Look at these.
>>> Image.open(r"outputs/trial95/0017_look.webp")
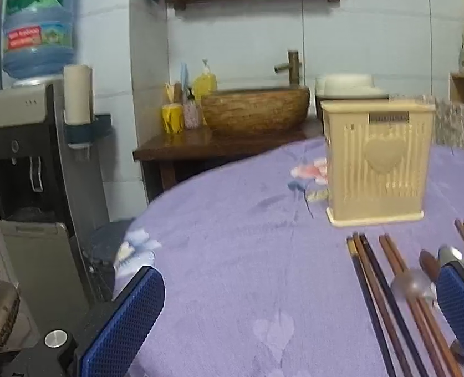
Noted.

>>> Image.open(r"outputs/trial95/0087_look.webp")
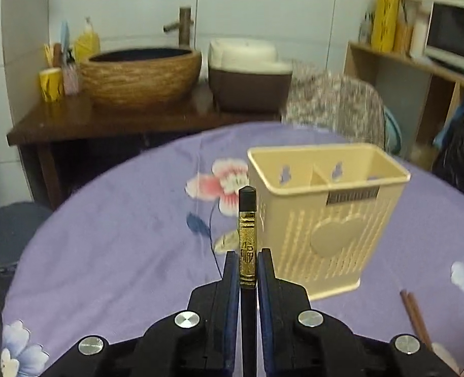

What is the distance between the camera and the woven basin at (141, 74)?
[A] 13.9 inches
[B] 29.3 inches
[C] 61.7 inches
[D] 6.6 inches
B
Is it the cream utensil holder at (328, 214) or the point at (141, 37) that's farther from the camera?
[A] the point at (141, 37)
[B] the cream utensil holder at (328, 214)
A
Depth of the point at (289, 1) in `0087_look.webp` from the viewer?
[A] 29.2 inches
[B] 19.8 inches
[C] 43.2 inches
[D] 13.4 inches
C
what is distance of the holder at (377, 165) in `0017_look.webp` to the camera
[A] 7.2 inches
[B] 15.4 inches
B
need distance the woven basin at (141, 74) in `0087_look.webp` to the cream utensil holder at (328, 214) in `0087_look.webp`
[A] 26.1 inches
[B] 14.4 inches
A
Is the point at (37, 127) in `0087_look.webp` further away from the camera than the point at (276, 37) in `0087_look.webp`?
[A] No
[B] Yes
A
